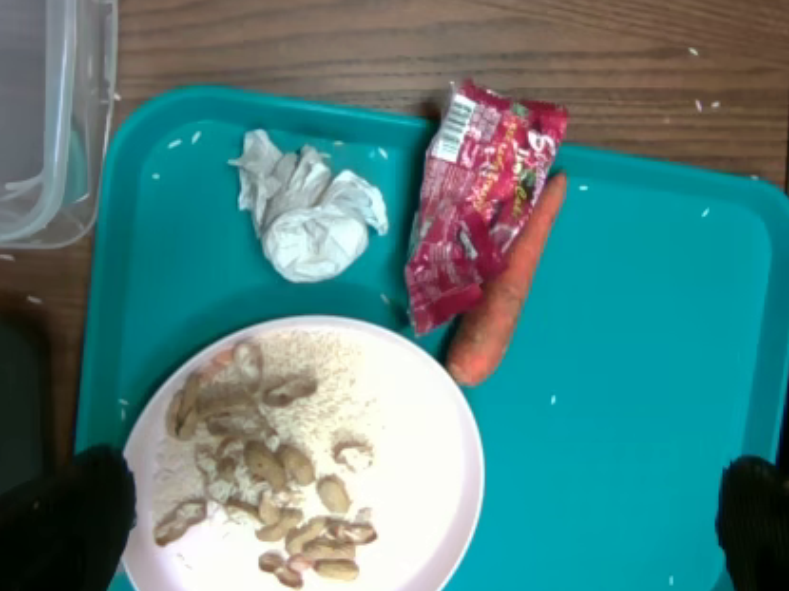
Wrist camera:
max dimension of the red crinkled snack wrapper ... 0.128 metres.
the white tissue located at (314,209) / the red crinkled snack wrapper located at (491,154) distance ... 0.095 metres.
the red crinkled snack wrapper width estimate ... 0.057 metres.
